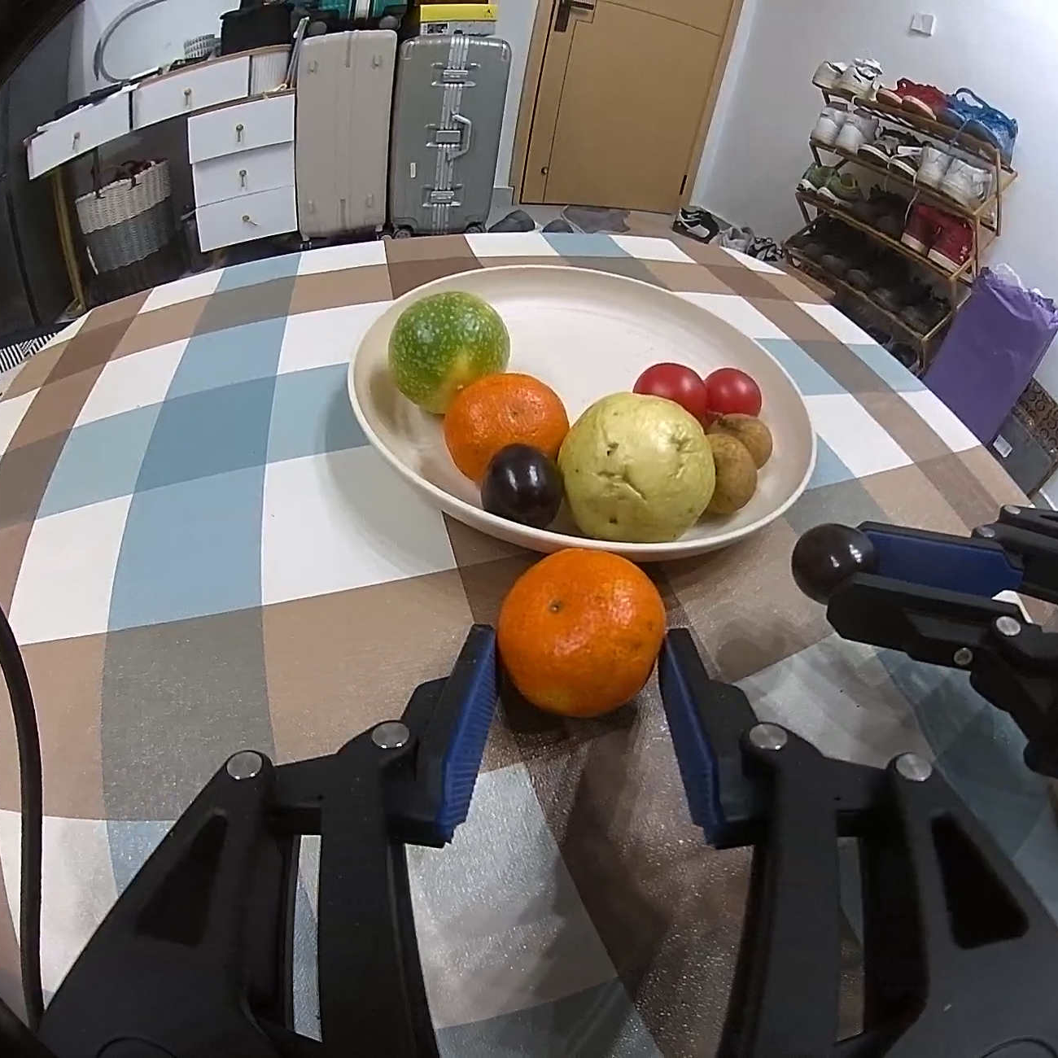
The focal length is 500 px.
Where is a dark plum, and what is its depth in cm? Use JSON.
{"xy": [521, 484], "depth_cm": 15.7}
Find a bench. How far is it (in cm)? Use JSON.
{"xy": [186, 521], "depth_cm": 16.3}
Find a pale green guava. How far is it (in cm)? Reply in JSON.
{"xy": [634, 465], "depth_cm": 15.6}
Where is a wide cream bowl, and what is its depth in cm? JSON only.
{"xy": [789, 422], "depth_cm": 23.7}
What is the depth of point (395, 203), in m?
1.47
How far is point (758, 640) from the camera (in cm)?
17.8
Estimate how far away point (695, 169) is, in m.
2.18
